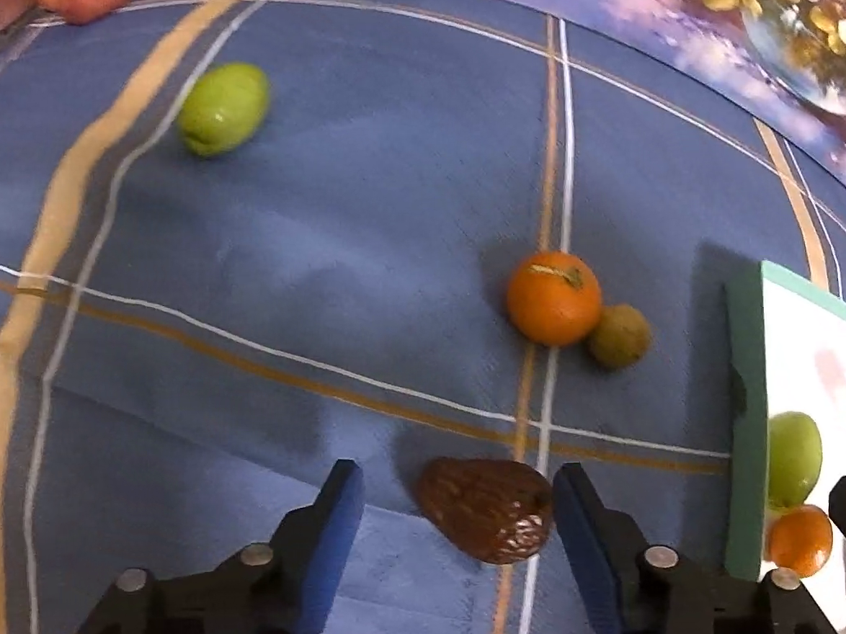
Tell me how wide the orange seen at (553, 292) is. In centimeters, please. 3.5 cm.
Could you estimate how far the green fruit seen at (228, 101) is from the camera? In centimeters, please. 14.4 cm.
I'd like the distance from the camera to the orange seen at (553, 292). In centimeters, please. 15.0 cm.
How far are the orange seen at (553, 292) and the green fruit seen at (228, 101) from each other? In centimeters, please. 15.2 cm.
